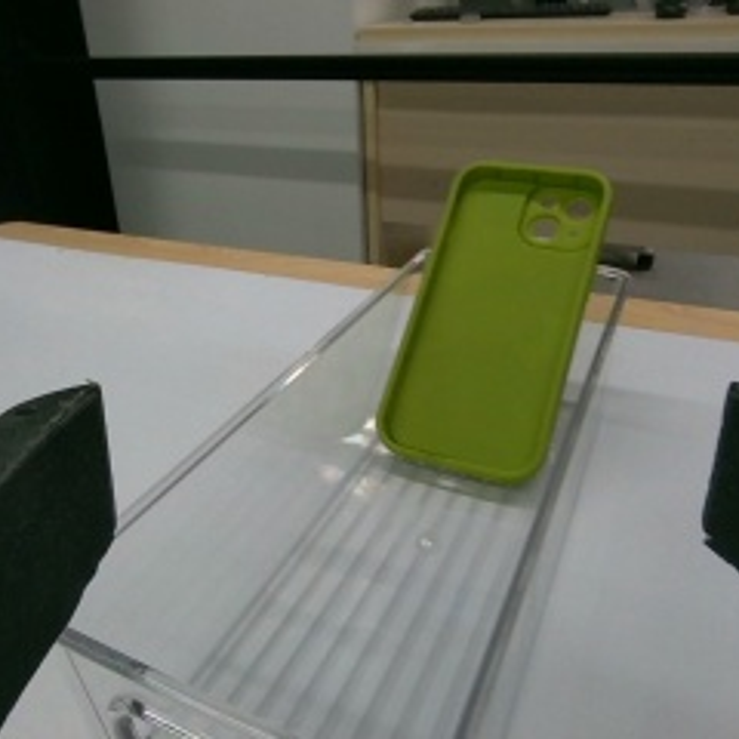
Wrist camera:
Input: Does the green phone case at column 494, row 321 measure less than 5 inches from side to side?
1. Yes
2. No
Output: 1. Yes
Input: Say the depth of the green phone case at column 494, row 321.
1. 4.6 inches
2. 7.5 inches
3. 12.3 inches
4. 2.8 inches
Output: 3. 12.3 inches
